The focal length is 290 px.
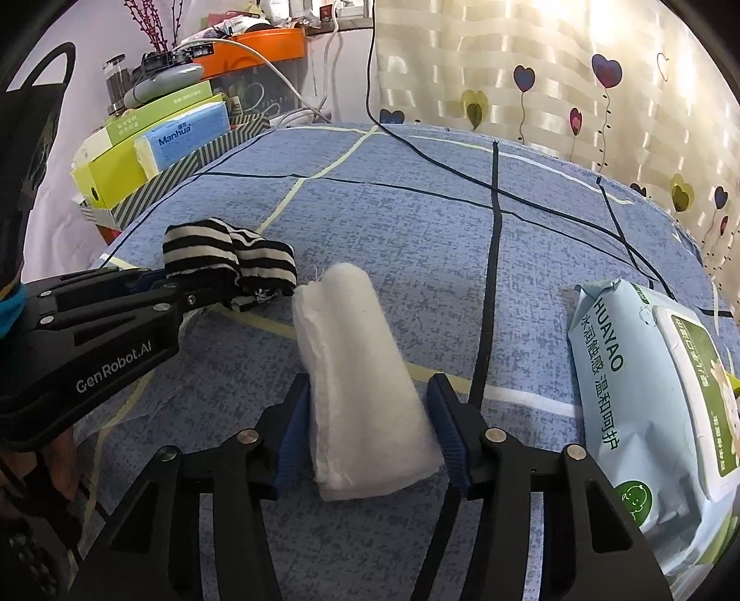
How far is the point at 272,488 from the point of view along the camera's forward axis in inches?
2.37

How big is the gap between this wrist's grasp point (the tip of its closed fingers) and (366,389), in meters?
0.03

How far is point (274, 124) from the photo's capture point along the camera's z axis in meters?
0.43

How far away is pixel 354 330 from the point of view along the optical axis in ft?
0.38

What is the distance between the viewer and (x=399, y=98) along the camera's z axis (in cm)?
37.4

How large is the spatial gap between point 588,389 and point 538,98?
434mm

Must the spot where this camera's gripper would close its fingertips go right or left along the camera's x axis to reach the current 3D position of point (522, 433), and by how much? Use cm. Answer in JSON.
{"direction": "right", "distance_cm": 6.8}

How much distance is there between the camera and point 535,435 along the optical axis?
0.10m

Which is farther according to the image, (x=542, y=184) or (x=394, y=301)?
(x=542, y=184)

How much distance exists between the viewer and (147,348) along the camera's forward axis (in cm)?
7.1

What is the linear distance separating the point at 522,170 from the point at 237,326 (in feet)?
1.09

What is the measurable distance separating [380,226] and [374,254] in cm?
3.1

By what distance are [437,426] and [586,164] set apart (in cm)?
54.2

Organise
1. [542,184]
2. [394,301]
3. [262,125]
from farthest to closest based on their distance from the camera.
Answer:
[262,125], [542,184], [394,301]

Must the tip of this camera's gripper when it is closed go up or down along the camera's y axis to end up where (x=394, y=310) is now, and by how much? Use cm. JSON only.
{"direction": "up", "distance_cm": 3.6}

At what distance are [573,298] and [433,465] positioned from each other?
0.14 meters

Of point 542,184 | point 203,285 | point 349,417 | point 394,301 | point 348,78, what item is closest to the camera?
point 349,417

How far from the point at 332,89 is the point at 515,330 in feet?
2.08

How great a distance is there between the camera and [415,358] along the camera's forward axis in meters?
0.13

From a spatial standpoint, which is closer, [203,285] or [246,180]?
[203,285]

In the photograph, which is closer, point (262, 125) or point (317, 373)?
point (317, 373)

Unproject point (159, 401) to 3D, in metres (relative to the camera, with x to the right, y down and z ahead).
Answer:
(-0.111, 0.048, 0.116)

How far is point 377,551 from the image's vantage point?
7.9 centimetres

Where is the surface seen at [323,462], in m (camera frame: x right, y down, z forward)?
(-0.016, 0.056, 0.093)

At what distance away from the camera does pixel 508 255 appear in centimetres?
17.7

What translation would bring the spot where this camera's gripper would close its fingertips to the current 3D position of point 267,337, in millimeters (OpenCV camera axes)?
(-54, -22, 12)

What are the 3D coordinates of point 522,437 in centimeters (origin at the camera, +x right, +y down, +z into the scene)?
(6.9, 5.7, 10.5)
